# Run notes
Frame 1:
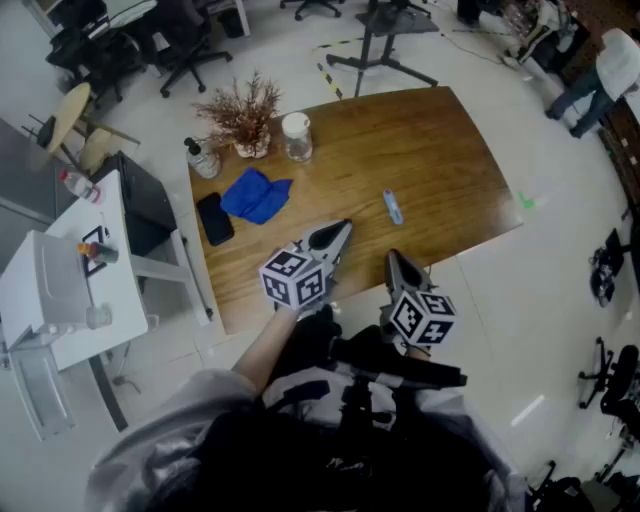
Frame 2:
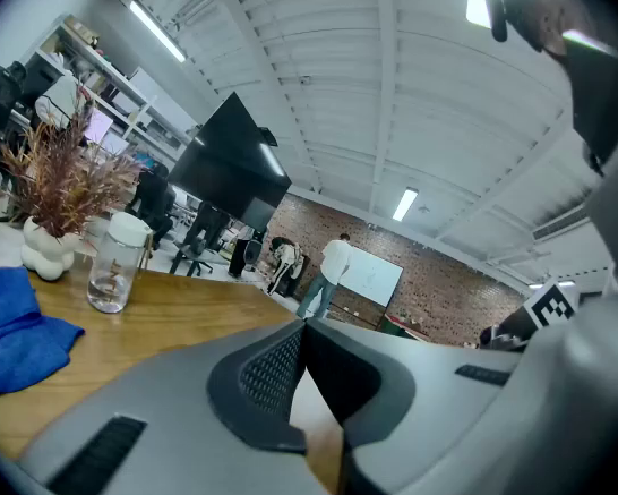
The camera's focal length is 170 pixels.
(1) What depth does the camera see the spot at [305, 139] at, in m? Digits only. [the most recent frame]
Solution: 2.6
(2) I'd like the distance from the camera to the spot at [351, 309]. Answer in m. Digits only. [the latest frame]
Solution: 3.3
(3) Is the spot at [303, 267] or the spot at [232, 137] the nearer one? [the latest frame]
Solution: spot at [232, 137]
